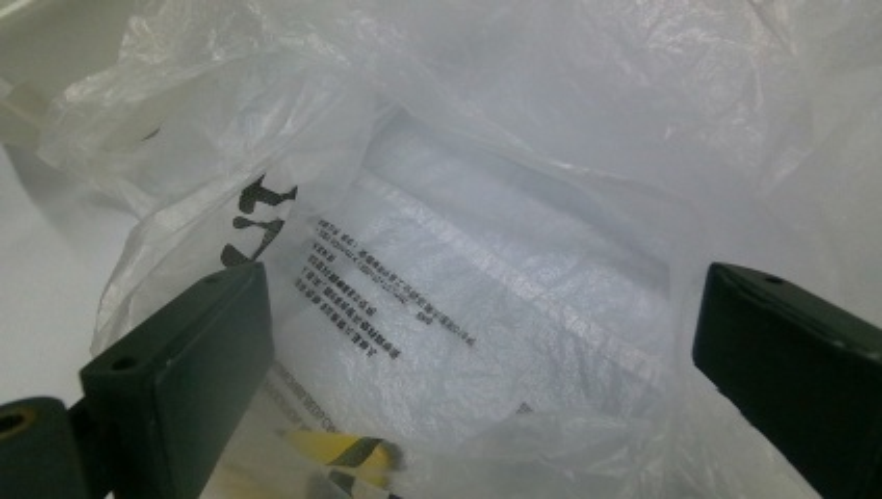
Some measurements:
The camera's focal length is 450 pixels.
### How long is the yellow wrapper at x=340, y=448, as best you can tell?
3.4 centimetres

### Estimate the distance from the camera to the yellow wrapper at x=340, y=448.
13.0 centimetres

